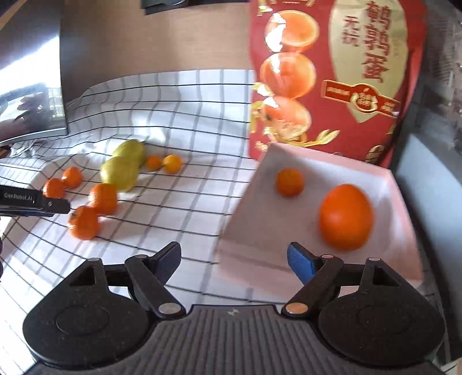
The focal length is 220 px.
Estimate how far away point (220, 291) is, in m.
0.207
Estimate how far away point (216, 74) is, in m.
0.367
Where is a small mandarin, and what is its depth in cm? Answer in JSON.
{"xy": [290, 181], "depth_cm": 30.3}
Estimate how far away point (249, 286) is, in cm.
20.7
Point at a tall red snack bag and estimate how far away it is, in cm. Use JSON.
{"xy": [332, 72], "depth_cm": 23.3}
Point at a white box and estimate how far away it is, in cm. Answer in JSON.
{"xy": [384, 184], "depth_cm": 27.1}
